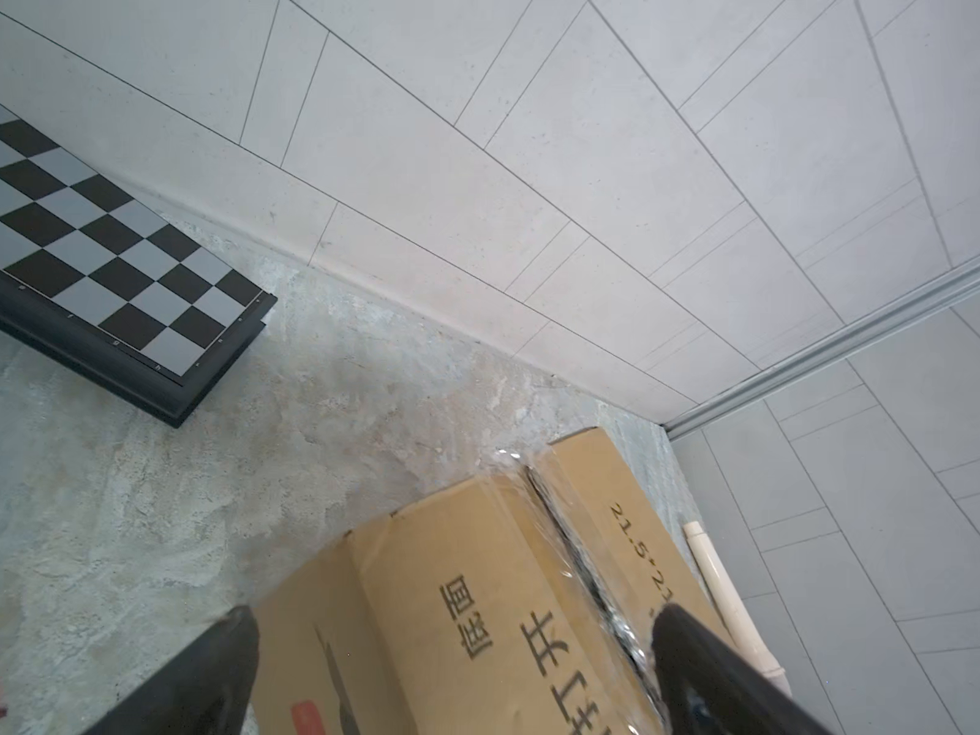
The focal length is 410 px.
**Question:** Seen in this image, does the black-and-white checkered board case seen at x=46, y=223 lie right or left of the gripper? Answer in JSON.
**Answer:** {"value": "left"}

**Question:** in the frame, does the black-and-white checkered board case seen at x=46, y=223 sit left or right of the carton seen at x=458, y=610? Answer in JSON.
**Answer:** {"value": "left"}

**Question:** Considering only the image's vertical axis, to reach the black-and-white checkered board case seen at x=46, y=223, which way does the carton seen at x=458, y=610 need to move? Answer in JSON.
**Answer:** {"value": "up"}

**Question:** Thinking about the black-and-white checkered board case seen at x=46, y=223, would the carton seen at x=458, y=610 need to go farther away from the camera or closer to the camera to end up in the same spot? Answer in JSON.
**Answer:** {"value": "farther"}

